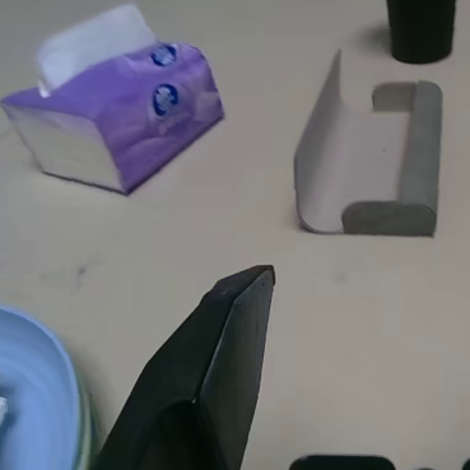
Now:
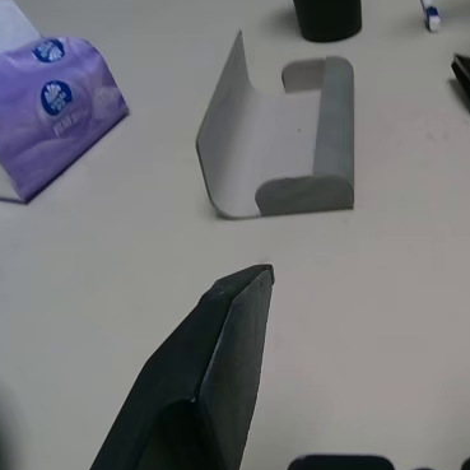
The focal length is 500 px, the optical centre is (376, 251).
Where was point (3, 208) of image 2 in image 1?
[108, 197]
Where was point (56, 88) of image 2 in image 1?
[166, 91]
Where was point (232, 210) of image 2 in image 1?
[316, 224]
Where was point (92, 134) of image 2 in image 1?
[190, 135]
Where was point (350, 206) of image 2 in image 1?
[432, 234]
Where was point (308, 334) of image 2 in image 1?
[382, 357]
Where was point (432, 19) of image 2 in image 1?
out of view
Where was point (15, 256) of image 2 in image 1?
[114, 244]
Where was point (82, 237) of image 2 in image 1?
[174, 233]
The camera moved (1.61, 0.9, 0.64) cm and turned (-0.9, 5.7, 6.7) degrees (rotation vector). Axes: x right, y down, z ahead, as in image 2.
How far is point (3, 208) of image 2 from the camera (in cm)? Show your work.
Same point in image 1: (108, 197)
Lens distortion: too large to triangulate
Depth by eye ≈ 32.5 cm
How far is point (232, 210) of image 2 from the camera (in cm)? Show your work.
Same point in image 1: (316, 224)
Lens distortion: small
With the camera's turn undone = (316, 224) rotated by (0.9, -5.7, -6.7) degrees = (262, 226)
Disparity in x = 262 - 232 = 30 px
Pixels from centre = 262 - 376 = -114 px
Depth = (focal length × move right - pixels from centre × move ahead) / disparity = (500 × 1.61 - (-114) × 0.64) / 30 = (805 - (-72.96)) / 30 = 877.96 / 30 = 29.3 cm
